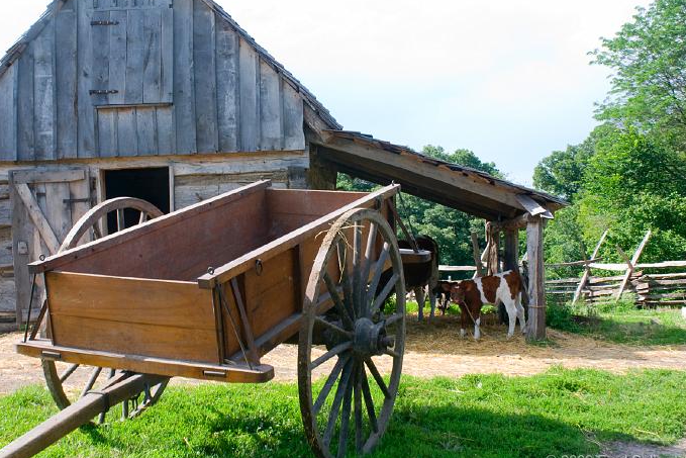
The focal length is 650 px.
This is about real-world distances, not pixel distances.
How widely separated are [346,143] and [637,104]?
2535 cm

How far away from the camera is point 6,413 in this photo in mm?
5103

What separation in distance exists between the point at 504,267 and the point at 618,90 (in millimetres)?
24924

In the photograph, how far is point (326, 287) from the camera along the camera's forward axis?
4.10 meters

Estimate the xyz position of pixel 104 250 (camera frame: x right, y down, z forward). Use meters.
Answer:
(-1.50, 0.13, 4.08)

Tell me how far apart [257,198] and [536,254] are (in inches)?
205

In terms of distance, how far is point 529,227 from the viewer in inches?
368

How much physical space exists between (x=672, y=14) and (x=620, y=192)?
931 centimetres

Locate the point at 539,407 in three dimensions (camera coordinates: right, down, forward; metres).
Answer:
(1.68, 1.53, 5.61)

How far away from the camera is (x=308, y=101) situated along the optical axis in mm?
9522

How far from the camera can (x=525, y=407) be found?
18.3ft

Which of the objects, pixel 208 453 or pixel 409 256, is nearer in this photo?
pixel 208 453

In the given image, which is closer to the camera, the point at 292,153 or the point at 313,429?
the point at 313,429

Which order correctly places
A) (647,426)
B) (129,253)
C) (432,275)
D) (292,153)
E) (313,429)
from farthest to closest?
(432,275) → (292,153) → (647,426) → (129,253) → (313,429)

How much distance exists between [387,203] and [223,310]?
227 centimetres

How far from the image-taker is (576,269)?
101ft

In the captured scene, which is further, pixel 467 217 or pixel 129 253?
pixel 467 217

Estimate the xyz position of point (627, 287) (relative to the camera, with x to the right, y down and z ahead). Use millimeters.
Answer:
(7518, 1545, 17236)

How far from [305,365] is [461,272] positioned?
90.2 feet

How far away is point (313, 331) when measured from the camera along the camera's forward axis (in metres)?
4.26

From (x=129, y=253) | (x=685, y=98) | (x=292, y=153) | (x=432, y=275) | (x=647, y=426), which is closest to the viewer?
(x=129, y=253)

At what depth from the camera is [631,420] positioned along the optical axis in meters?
5.29

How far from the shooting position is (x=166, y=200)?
1414cm
